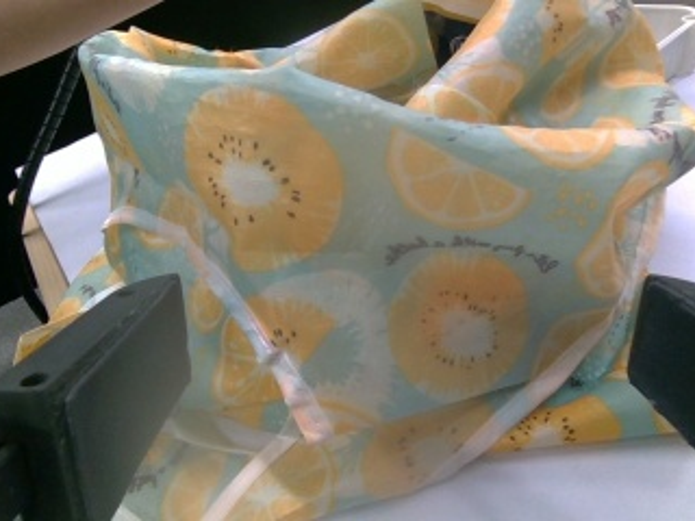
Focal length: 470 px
* **the cloth bag at pixel <394, 237> observed depth:** 4.9 in
* **front-most of the spot at pixel <387, 239>, the spot at pixel <693, 315>:** The spot at pixel <693, 315>
* **distance from camera to the spot at pixel <476, 209>:** 4.7 in
* **the spot at pixel <496, 202> distance from viewpoint:** 4.7 in
* **the spot at pixel <600, 179> distance from the cloth bag at pixel <394, 237>:** 2.1 in
* **the spot at pixel <491, 181> z distance from camera:** 4.6 in
* **nearest to cam (the spot at pixel <600, 179>|the spot at pixel <565, 407>):** The spot at pixel <600, 179>
